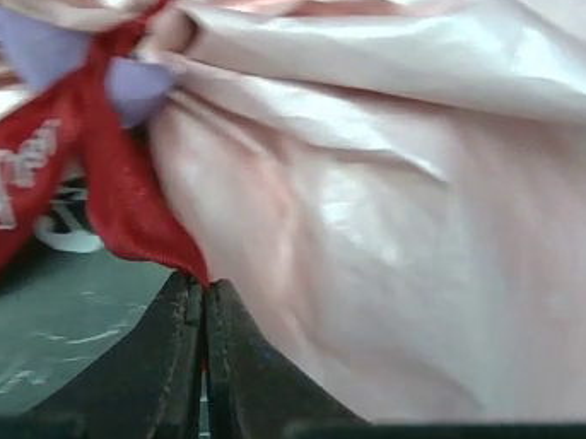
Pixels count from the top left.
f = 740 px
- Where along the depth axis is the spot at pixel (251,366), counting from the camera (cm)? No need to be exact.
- 10 centimeters.
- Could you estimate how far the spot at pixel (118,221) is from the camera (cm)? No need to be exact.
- 16 centimeters.
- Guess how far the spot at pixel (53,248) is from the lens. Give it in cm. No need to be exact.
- 20 centimeters.
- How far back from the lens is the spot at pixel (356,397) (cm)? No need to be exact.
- 15 centimeters.
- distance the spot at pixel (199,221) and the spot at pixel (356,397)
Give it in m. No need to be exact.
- 0.05 meters.
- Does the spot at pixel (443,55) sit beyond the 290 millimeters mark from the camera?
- No.
